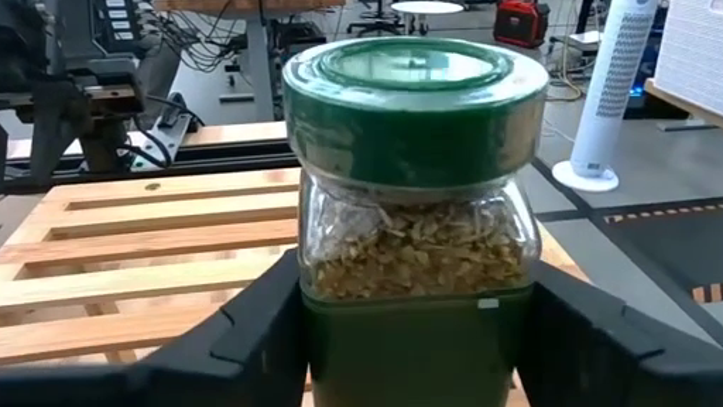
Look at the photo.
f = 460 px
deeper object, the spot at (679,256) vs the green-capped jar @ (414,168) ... The spot at (679,256)
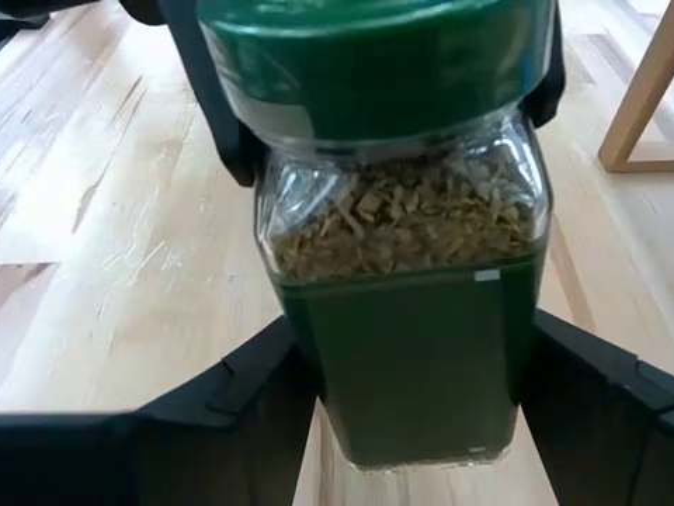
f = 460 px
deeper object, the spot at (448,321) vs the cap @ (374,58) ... The spot at (448,321)
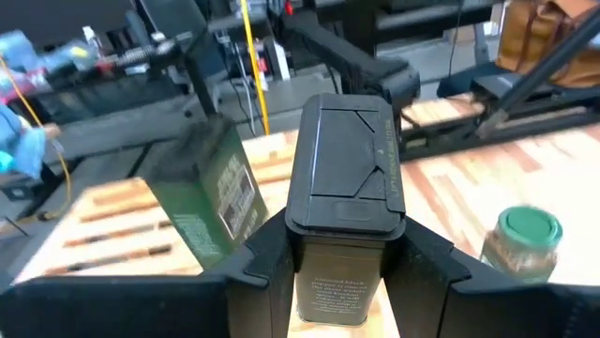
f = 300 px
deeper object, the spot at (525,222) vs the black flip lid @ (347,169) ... The spot at (525,222)
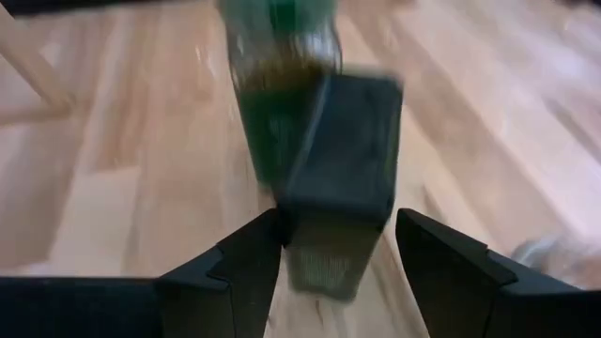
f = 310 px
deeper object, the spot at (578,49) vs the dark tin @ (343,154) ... The spot at (578,49)
